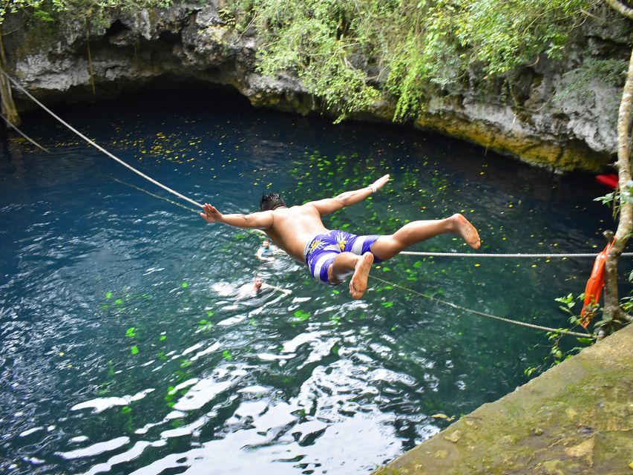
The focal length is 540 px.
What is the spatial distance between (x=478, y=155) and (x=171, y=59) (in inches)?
398

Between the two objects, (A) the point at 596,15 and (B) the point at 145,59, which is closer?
(A) the point at 596,15

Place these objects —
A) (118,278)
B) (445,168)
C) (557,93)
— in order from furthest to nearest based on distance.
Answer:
(445,168)
(557,93)
(118,278)

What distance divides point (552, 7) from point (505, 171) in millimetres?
3849

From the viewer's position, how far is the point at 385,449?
4.78 m

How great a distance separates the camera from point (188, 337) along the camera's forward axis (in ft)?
21.3

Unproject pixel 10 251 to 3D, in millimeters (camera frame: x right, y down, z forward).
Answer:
(-4922, 233, 8793)

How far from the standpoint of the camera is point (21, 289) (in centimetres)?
765

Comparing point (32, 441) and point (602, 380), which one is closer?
point (602, 380)

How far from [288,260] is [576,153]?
22.4 ft

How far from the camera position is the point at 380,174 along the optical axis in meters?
11.8

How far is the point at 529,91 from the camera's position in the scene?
11.1 metres

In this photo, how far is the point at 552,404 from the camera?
9.54 feet

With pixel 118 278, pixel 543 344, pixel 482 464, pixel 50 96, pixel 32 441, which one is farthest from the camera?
pixel 50 96

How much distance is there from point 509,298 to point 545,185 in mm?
4784

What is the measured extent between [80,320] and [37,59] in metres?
11.4

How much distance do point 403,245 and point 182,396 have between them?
2765 millimetres

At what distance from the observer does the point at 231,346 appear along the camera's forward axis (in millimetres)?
6276

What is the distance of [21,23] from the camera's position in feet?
48.3

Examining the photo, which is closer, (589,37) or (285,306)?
(285,306)

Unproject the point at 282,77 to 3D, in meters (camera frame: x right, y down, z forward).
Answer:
(-0.95, -4.45, 15.09)

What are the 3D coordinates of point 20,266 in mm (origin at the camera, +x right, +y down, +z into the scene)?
(-4503, 435, 8324)

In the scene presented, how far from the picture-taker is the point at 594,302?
15.3 ft
